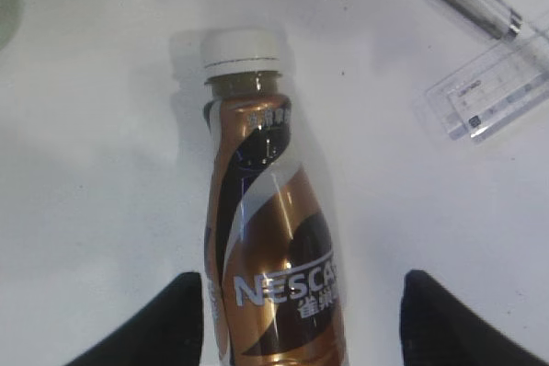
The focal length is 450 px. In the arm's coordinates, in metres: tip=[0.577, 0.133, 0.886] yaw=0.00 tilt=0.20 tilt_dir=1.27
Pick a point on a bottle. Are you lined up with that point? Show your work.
Bottle: at (268, 249)
Spot straight below the gripper: (292, 239)
Offset right in the image ≈ -0.009 m
Offset up in the image ≈ -0.003 m
Image right, in the arm's axes = (cos(yaw), sin(yaw)) = (cos(0.00), sin(0.00)) = (1.000, 0.000)
Image up, in the arm's axes = (-sin(yaw), cos(yaw)) = (0.000, 1.000)
Move = offset right × image right + offset up × image up = -0.009 × (1.000, 0.000) + (-0.003) × (0.000, 1.000) = (-0.009, -0.003) m
Goal = tip + move = (0.577, 0.133) + (-0.009, -0.003) = (0.568, 0.130) m
Length of the move = √((-0.009)² + (-0.003)²) = 0.009 m
Lined up (within 0.02 m)? 0.009 < 0.02, so yes
